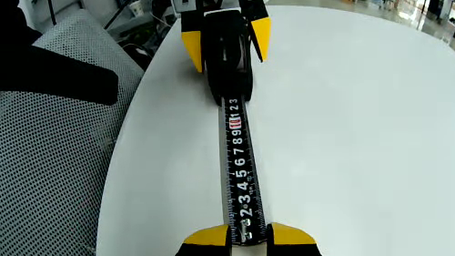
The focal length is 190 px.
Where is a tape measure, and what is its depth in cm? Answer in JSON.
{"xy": [244, 199], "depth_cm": 12.9}
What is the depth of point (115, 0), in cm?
182.4
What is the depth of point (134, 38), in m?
1.250
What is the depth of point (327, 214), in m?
0.130
